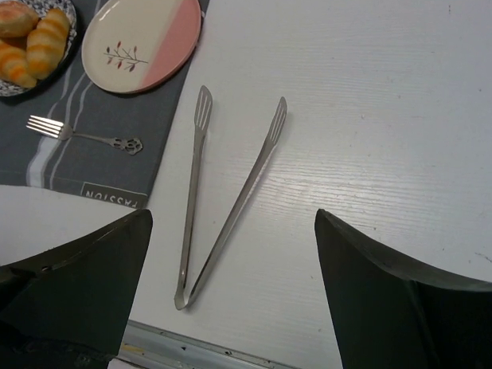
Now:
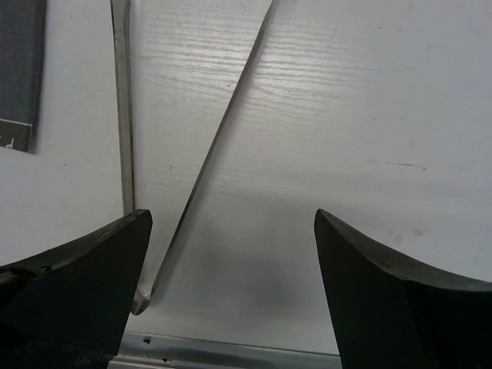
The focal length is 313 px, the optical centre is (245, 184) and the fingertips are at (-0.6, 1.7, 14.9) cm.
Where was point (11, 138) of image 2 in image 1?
[136, 201]
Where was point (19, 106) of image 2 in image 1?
[143, 186]
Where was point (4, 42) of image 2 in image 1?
[144, 156]
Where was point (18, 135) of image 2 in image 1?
[139, 200]
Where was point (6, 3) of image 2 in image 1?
[150, 139]
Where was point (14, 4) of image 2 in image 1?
[153, 139]
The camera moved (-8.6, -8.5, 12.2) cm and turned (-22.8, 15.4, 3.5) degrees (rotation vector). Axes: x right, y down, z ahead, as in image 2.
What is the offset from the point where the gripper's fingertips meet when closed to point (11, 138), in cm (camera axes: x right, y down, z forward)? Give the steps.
In image 1: (136, 201)
Lens distortion: small
Corrected for the turn = (136, 201) rotated by (22.8, -15.4, -3.5) degrees = (15, 75)
Disparity in y = 75 - 138 = -63 px
Pixels from centre = 75 - 184 = -109 px
Depth = (focal length × move down - pixels from centre × move ahead) / disparity = (313 × (-8.5) - (-109) × 12.2) / (-63) = (-2660.5 - (-1329.8)) / (-63) = -1330.7 / (-63) = 21.1 cm
Right of the camera ≈ -16.0 cm
Down from the camera ≈ -3.1 cm
Offset = (right, down, depth) - fingertips = (-16.0, -3.1, 21.1) - (-0.6, 1.7, 14.9) = (-15.4, -4.8, 6.2) cm
If I closed now, would that point be between the fingertips? no
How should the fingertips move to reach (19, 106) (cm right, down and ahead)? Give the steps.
In image 1: (143, 186)
Lens distortion: small
Corrected for the turn = (143, 186) rotated by (22.8, -15.4, -3.5) degrees = (19, 55)
Disparity in y = 55 - 106 = -51 px
Pixels from centre = 55 - 184 = -129 px
Depth = (focal length × move down - pixels from centre × move ahead) / disparity = (313 × (-8.5) - (-129) × 12.2) / (-51) = (-2660.5 - (-1573.8)) / (-51) = -1086.7 / (-51) = 21.3 cm
Right of the camera ≈ -15.6 cm
Down from the camera ≈ -5.4 cm
Offset = (right, down, depth) - fingertips = (-15.6, -5.4, 21.3) - (-0.6, 1.7, 14.9) = (-15.0, -7.1, 6.4) cm
If I closed now, would that point be between the fingertips? no
